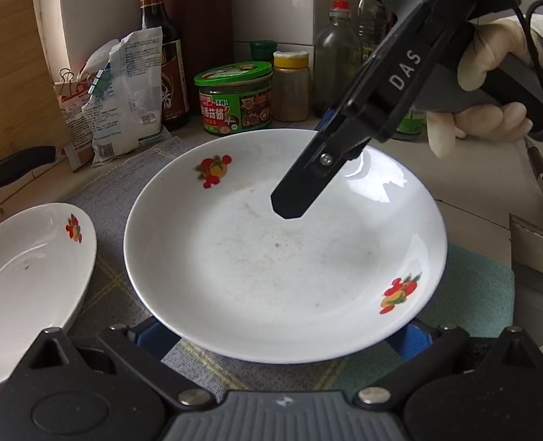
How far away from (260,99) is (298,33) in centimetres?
13.9

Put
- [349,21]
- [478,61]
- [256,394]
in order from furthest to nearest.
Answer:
[349,21] > [478,61] > [256,394]

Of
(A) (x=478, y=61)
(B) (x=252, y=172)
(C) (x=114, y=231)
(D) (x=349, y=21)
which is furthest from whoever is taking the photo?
(D) (x=349, y=21)

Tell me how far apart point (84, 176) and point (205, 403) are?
369 mm

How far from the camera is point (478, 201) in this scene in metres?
0.269

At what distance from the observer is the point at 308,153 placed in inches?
5.13

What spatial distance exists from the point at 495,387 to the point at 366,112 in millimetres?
95

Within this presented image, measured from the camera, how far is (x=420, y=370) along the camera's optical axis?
65mm

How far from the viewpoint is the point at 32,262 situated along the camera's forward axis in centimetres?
21.2

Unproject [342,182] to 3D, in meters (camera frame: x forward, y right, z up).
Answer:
(0.212, 0.050, 0.027)

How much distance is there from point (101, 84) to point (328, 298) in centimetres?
35.0

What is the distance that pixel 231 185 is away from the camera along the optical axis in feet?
0.711

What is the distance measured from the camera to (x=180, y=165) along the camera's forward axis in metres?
0.202

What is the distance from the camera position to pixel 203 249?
18.1 cm

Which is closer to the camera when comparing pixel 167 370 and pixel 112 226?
pixel 167 370

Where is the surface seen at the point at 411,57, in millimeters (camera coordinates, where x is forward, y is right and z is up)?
(97, 52, 63)

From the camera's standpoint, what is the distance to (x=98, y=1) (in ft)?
1.036

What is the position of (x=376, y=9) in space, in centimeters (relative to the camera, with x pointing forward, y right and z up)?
(37.4, 15.6, 32.9)

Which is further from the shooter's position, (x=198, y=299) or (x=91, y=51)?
(x=91, y=51)

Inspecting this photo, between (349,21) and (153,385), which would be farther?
(349,21)

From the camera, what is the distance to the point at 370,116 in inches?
4.04

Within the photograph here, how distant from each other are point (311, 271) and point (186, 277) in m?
0.068

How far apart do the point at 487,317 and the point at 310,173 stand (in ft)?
0.517
